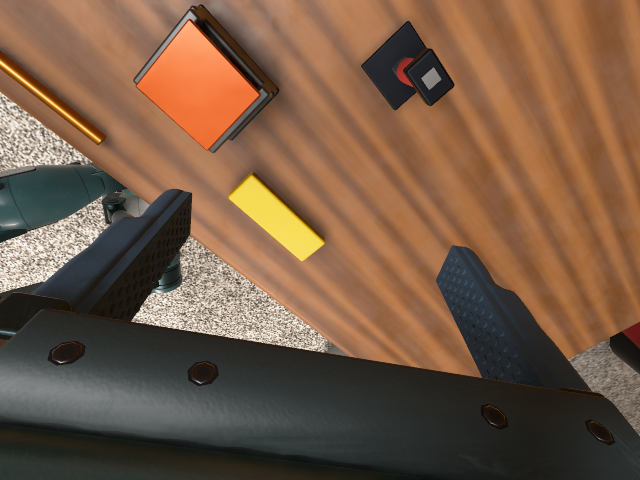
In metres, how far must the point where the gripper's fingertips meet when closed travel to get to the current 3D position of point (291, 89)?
0.34

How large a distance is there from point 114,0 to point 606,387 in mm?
2816

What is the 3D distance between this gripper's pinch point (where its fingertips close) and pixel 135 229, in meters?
0.07

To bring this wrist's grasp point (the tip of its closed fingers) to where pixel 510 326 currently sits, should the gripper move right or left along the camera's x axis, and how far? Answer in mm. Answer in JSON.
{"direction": "right", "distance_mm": 58}

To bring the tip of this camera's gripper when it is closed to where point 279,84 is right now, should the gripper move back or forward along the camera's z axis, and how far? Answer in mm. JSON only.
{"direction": "forward", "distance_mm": 278}

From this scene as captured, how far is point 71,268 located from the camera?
0.09m

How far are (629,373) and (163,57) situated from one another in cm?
275.2

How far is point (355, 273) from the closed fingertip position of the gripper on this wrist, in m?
0.44

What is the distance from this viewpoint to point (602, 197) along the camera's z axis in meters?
0.54

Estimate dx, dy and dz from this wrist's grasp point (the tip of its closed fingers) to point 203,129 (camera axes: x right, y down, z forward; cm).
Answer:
(-11.9, -11.1, 20.4)

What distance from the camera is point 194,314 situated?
1602 millimetres

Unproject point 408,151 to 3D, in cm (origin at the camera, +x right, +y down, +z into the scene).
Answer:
(12.1, -12.1, 48.4)

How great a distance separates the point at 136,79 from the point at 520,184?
51.2cm

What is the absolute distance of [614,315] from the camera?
67.7 centimetres

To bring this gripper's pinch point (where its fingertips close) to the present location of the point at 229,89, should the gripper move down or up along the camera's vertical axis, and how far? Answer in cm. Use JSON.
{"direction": "up", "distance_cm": 14.4}

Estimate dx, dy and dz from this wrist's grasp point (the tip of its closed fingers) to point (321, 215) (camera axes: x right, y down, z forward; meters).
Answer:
(0.001, -0.036, 0.373)

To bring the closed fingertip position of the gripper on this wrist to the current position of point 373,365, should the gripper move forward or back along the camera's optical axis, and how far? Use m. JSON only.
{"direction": "back", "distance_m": 0.087}

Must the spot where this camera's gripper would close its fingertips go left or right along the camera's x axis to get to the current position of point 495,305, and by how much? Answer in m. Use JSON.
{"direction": "right", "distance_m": 0.058}

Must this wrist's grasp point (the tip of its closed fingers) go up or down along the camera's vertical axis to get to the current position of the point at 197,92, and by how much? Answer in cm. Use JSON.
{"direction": "up", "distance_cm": 14.1}

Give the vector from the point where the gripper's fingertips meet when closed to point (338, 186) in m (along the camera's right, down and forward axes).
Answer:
(0.025, -0.076, 0.351)
